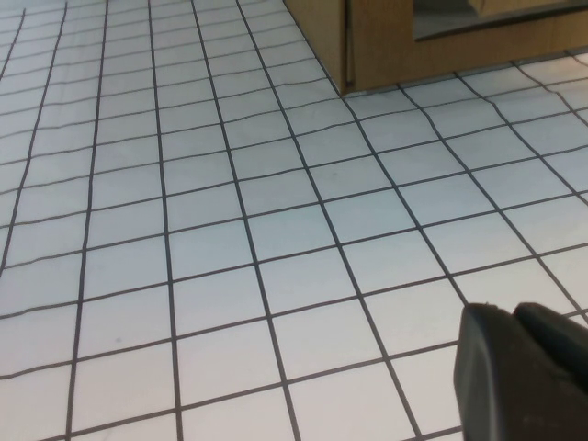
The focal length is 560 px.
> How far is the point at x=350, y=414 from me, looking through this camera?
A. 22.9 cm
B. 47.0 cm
A
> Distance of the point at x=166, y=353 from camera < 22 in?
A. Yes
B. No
A
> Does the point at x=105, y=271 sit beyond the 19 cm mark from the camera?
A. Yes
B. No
A
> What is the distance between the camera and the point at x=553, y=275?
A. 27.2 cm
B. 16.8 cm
A
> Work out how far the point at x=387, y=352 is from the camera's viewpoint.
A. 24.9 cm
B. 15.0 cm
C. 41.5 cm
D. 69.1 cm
A
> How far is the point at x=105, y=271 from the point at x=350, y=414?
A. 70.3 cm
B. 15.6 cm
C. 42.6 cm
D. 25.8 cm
B
